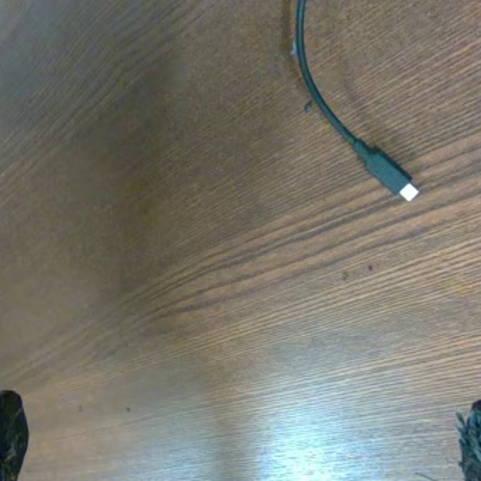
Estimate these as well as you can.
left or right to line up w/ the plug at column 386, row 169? Confirmed: right.
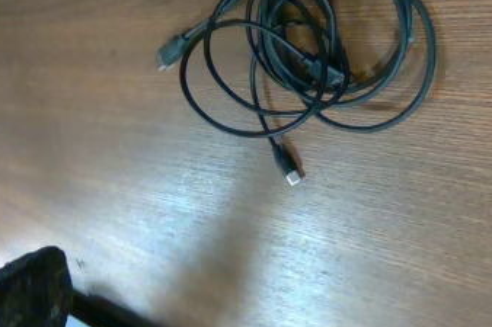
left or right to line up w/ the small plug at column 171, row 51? Confirmed: left.
